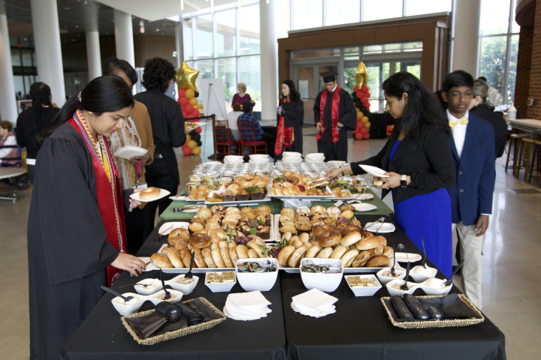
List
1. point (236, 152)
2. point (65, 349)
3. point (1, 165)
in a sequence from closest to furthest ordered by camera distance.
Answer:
point (65, 349) → point (1, 165) → point (236, 152)

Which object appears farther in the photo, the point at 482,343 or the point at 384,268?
the point at 384,268

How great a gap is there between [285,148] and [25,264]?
14.6ft

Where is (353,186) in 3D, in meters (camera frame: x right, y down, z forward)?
(0.62, 0.05, 3.10)

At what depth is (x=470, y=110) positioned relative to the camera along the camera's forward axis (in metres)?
3.54

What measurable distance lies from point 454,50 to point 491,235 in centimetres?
752

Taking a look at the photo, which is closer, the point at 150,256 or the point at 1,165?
the point at 150,256

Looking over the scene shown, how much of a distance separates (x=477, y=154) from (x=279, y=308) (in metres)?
1.68

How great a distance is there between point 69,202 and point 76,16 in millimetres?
17276

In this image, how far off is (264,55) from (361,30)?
3.29m

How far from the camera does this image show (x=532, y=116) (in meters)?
7.48

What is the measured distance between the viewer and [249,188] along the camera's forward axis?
2.84 m

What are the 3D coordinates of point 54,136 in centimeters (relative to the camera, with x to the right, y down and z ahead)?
(-82, -16, 158)

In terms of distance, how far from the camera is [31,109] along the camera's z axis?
472 cm

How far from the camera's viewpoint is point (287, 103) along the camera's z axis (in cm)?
681

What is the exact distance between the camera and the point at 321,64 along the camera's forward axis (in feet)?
49.1

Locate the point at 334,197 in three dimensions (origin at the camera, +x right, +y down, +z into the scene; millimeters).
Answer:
(431, 119, 2801)

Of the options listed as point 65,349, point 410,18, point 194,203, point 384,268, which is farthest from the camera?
point 410,18

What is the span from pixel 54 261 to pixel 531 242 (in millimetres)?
4280

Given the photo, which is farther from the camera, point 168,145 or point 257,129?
point 257,129

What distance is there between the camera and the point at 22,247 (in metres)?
4.20

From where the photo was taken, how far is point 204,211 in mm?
2264

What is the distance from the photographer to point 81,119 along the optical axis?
1681 millimetres
